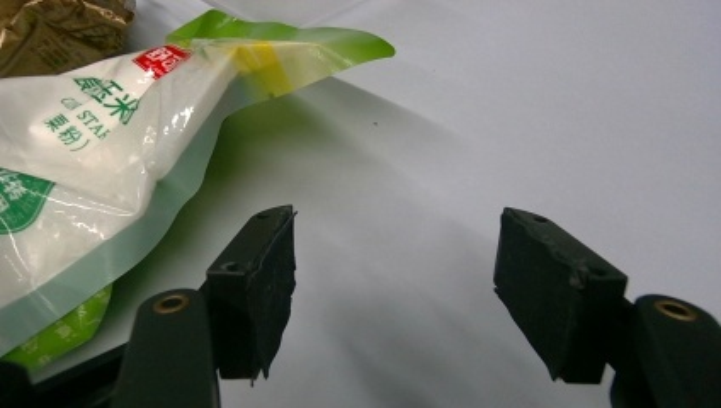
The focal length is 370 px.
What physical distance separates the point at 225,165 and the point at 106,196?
0.054 m

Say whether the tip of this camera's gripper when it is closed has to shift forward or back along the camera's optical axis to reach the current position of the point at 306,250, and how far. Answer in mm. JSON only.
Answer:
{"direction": "forward", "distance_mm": 25}

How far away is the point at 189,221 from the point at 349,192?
2.55 inches

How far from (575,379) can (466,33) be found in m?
0.216

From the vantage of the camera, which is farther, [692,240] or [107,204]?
[692,240]

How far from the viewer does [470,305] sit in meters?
0.123

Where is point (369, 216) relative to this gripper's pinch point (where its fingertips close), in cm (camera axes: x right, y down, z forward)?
(-0.5, -0.1, 3.3)

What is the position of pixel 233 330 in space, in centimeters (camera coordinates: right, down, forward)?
(-2.3, 2.3, 6.8)

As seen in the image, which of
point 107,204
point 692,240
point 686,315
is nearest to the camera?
point 686,315

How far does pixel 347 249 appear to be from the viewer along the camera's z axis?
5.40 inches

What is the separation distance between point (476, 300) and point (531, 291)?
0.045 m

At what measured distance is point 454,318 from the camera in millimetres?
120

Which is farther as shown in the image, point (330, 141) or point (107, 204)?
point (330, 141)

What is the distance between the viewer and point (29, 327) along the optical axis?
0.107m

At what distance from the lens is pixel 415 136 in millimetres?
173

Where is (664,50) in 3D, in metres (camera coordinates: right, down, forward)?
(0.179, -0.091, 0.217)

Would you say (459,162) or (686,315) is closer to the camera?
(686,315)

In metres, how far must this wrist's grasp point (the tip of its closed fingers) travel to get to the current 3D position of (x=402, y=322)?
0.033

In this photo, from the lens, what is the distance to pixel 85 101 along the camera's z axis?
0.463 ft

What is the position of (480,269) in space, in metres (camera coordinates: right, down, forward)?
(0.043, 0.023, 0.131)

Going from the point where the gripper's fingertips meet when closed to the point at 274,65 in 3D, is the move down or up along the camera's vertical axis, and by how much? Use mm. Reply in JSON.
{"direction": "up", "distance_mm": 59}

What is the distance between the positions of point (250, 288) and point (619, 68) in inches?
9.23

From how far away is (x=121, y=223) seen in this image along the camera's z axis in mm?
113

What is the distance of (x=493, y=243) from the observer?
0.450 feet

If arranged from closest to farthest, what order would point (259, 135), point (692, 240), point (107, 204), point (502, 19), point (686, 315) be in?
point (686, 315) → point (107, 204) → point (692, 240) → point (259, 135) → point (502, 19)

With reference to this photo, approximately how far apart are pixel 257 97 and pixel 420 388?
0.385ft

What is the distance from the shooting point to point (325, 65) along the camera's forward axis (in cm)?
14.0
